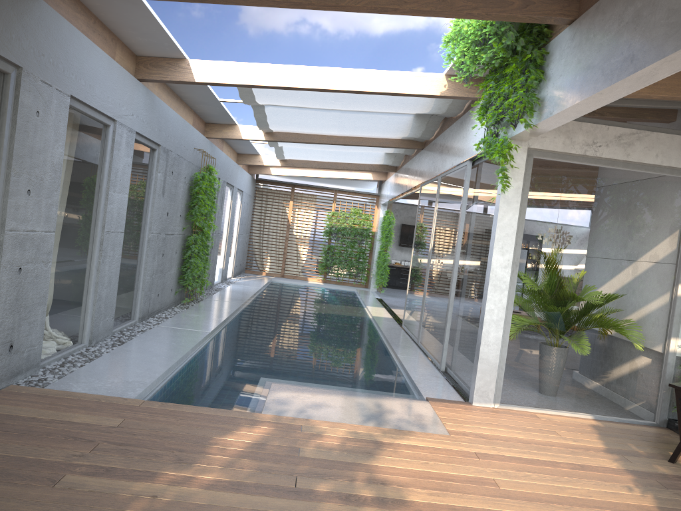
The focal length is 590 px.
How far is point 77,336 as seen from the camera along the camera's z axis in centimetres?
623

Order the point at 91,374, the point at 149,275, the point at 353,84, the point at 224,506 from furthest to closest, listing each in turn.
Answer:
the point at 149,275 → the point at 353,84 → the point at 91,374 → the point at 224,506

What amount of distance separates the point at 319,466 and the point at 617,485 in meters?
2.18

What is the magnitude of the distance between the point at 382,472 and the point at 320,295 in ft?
38.9

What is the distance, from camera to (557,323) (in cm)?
604

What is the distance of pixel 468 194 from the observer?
767cm

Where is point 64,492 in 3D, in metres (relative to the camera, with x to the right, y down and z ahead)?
(-1.46, 1.25, 3.12)

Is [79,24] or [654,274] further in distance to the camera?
[654,274]

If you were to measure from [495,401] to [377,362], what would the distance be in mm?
2202

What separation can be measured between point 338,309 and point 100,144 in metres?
7.90

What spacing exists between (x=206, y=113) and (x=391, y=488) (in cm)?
815

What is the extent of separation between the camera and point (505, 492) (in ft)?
12.6

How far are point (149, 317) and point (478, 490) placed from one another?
20.1 feet

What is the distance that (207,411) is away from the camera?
4.73 metres

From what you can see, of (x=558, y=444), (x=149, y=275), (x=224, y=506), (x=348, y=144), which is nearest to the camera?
(x=224, y=506)

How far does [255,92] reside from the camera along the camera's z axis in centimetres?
799

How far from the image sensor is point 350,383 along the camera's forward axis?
6.61 meters

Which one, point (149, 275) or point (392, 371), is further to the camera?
point (149, 275)

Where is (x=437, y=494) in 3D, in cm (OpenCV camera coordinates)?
(61, 149, 370)

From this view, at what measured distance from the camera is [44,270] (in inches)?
202

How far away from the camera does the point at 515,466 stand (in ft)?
14.4

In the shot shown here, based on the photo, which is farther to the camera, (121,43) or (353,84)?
(353,84)

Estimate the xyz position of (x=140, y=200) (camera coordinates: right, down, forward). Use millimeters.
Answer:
(-2637, -724, 7783)
